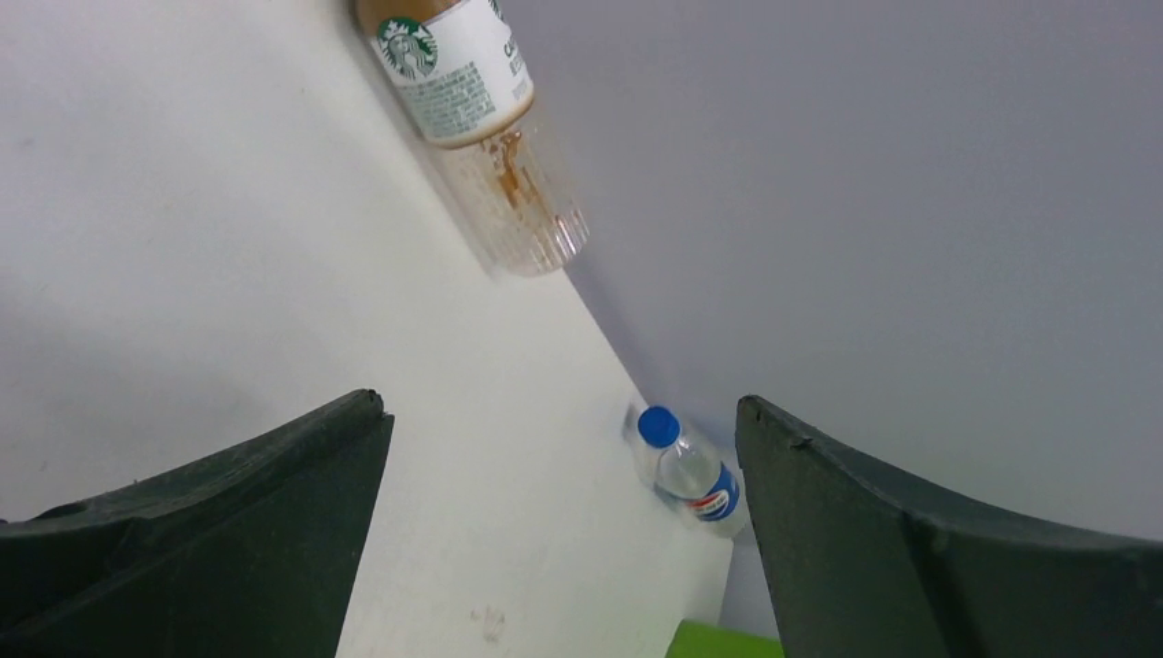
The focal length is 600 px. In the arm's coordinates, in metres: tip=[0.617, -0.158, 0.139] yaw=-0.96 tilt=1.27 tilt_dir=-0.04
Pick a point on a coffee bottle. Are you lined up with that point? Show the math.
Coffee bottle: at (466, 82)
Going straight down, the gripper lands at: (256, 380)
Offset right in the image ≈ 0.053 m
Offset up in the image ≈ 0.112 m
Image right, in the arm's axes = (cos(yaw), sin(yaw)) = (cos(-0.96), sin(-0.96)) = (0.574, -0.819)
Image up, in the arm's axes = (-sin(yaw), cos(yaw)) = (0.819, 0.574)
Move = offset right × image right + offset up × image up = 0.053 × (0.574, -0.819) + 0.112 × (0.819, 0.574) = (0.122, 0.021) m
New position = tip + move = (0.617, -0.158) + (0.122, 0.021) = (0.739, -0.137) m
Distance to move = √(0.122² + 0.021²) = 0.124 m
Lined up (within 0.02 m)? 0.124 ≥ 0.02, so no
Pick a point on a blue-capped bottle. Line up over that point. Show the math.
Blue-capped bottle: at (690, 473)
Going straight down, the gripper lands at: (256, 380)
Offset right in the image ≈ 0.354 m
Offset up in the image ≈ -0.105 m
Image right, in the arm's axes = (cos(yaw), sin(yaw)) = (cos(-0.96), sin(-0.96)) = (0.574, -0.819)
Image up, in the arm's axes = (-sin(yaw), cos(yaw)) = (0.819, 0.574)
Move = offset right × image right + offset up × image up = 0.354 × (0.574, -0.819) + (-0.105) × (0.819, 0.574) = (0.117, -0.350) m
New position = tip + move = (0.617, -0.158) + (0.117, -0.350) = (0.734, -0.508) m
Distance to move = √(0.117² + (-0.350)²) = 0.369 m
Already lined up (within 0.02 m)? 0.369 ≥ 0.02, so no
